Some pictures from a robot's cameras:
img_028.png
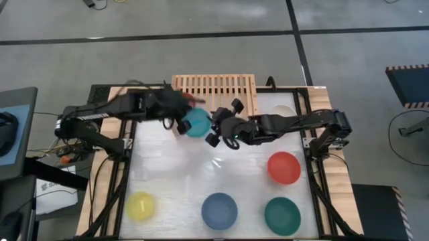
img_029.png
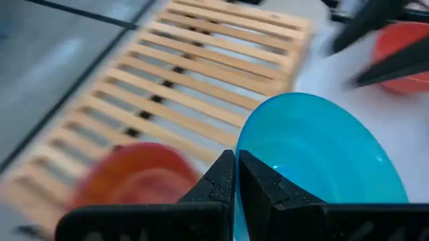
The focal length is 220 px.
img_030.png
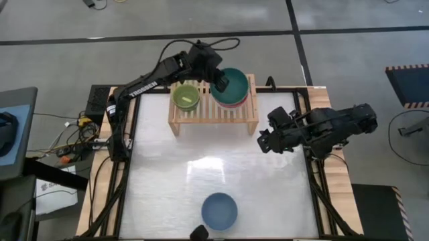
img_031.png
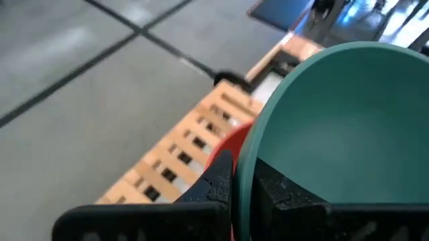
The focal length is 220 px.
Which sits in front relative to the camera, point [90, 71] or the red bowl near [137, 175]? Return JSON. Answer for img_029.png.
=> {"value": "red bowl near [137, 175]"}
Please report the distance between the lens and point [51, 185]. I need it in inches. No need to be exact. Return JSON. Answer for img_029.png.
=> {"value_in": 10}
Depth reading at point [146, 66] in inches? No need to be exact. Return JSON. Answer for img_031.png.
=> {"value_in": 64}
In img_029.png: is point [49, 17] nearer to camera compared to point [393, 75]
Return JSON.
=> {"value": false}
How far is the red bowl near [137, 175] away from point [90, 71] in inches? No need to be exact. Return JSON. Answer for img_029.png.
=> {"value_in": 70}
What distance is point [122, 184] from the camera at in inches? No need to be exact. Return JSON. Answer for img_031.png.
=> {"value_in": 9}
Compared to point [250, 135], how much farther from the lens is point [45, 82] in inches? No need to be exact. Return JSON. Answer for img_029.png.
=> {"value_in": 61}
